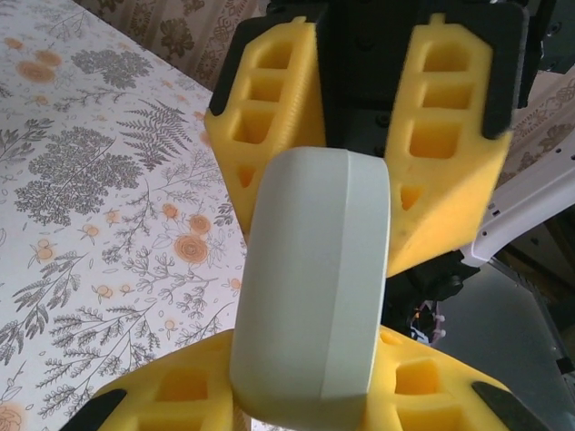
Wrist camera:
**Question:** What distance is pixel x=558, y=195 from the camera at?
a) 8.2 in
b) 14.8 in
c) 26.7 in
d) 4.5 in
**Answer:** b)

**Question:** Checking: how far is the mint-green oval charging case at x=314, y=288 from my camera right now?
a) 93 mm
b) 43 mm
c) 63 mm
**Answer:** c)

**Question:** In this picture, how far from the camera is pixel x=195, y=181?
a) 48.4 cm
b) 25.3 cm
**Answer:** a)

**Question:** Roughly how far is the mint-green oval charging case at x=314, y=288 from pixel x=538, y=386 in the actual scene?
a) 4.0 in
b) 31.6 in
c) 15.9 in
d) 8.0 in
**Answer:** b)

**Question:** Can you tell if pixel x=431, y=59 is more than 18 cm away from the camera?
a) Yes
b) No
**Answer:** b)

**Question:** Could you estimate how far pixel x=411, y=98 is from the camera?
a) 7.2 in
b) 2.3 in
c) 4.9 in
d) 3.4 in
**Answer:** d)

